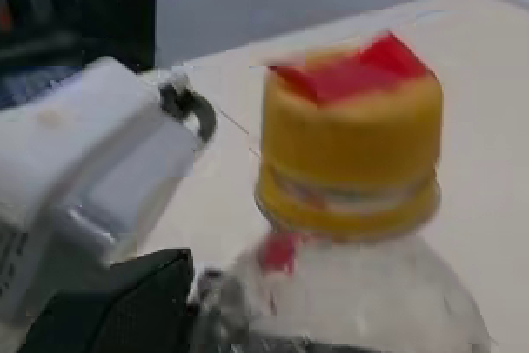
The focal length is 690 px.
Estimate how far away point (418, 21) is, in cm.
75.1
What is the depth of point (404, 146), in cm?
9.2
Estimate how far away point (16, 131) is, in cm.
10.9
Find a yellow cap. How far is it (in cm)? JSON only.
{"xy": [348, 141], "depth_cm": 9.1}
